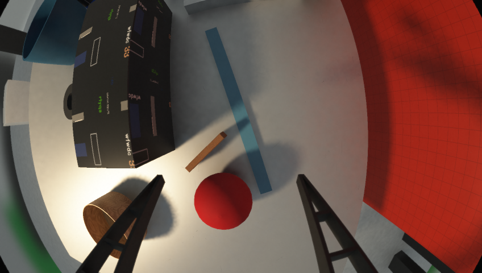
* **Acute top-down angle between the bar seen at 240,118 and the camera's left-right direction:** 71°
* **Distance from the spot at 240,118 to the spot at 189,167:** 83 millimetres
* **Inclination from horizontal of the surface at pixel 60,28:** 86°
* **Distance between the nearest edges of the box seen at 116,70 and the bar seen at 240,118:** 51 millimetres
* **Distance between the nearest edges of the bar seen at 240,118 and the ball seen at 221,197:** 17 millimetres
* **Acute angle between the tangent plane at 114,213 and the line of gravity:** 0°
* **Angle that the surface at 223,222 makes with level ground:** 14°
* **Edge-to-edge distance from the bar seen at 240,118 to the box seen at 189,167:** 16 millimetres
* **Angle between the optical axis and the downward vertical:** 6°
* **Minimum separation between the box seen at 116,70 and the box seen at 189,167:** 27 millimetres
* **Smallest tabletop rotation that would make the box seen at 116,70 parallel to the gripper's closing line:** 87°
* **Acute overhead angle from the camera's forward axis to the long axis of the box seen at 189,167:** 43°
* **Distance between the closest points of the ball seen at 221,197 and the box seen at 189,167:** 17 millimetres
